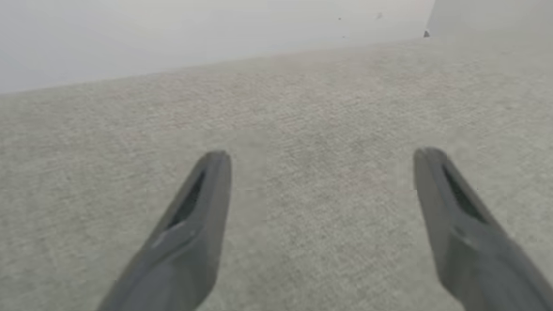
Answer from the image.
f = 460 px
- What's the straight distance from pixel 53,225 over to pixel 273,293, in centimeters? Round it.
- ~7 centimeters
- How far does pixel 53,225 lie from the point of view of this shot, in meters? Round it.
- ~0.15 meters
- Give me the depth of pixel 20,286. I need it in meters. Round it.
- ~0.13 meters
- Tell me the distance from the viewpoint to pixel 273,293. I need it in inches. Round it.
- ~5 inches
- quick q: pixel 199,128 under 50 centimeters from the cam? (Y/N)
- Y
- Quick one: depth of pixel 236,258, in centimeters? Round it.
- ~14 centimeters
